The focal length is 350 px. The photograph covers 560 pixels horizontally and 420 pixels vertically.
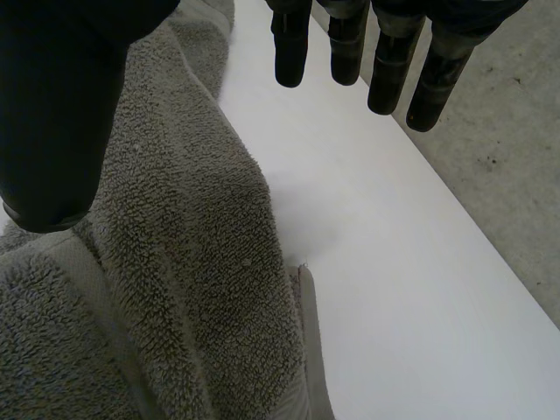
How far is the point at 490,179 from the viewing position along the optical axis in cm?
53.5

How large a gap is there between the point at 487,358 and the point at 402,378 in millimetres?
148

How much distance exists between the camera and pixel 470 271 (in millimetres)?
444

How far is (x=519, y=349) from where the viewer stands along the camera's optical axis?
404 millimetres

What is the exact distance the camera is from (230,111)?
33.7cm

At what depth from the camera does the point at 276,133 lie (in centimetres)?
36.2

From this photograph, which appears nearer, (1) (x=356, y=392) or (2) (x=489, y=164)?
(1) (x=356, y=392)

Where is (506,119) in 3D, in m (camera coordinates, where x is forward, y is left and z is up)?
(0.505, -0.339, 0.130)

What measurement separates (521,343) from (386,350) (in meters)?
0.256

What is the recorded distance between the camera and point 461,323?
0.363 meters

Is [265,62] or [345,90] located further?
[345,90]

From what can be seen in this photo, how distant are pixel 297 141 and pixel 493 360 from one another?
1.018ft

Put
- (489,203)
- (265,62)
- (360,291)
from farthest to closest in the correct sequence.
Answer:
(489,203)
(265,62)
(360,291)

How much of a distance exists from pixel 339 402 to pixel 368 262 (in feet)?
0.446

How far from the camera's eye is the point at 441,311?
35.4cm

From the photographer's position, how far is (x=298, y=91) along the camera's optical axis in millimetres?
445

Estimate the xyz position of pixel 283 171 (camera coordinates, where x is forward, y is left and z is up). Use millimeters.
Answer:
(333, -7, 35)

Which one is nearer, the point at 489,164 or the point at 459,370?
the point at 459,370

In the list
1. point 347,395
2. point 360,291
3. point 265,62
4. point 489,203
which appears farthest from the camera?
point 489,203

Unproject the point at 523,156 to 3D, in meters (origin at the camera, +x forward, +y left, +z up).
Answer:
(0.499, -0.361, 0.075)

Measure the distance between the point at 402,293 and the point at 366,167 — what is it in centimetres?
16.9

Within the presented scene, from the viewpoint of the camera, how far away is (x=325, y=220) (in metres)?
0.326

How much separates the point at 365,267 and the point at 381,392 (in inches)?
4.19
